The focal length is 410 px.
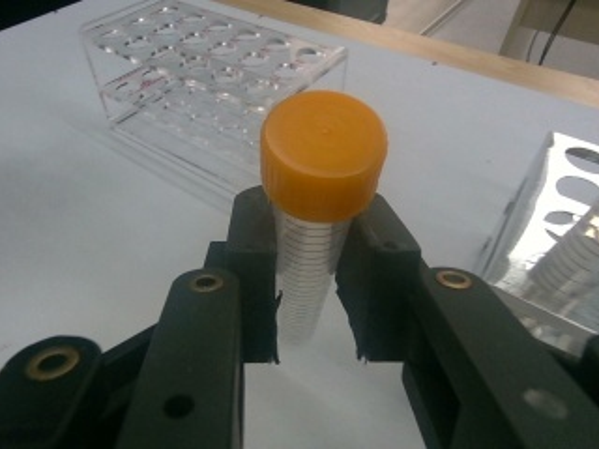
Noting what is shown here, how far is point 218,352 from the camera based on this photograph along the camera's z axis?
5.8cm

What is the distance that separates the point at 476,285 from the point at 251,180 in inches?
7.71

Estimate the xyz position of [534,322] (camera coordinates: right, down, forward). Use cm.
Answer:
(7.4, 3.1, 13.2)

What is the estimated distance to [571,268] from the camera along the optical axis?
12.1 cm

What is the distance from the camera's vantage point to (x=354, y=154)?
0.226 feet

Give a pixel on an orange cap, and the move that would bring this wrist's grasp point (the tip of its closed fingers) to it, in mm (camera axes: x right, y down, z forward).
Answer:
(324, 159), offset (2, -19, -44)

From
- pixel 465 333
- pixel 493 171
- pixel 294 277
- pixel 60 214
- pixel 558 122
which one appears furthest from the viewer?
pixel 558 122

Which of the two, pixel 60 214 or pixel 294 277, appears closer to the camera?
pixel 294 277

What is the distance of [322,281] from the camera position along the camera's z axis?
96 mm

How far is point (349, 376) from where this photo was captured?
18.2 cm

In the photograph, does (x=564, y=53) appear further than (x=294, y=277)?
Yes

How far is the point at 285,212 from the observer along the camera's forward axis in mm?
77

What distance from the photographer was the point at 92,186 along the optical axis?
0.256 m

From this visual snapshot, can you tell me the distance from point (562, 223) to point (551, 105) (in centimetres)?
24.2

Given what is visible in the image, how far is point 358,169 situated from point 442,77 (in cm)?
34.5

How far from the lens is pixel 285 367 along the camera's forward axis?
18.4cm

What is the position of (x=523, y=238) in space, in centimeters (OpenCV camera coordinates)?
(7.8, 0.5, 14.6)

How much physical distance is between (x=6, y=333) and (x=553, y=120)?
0.391 metres
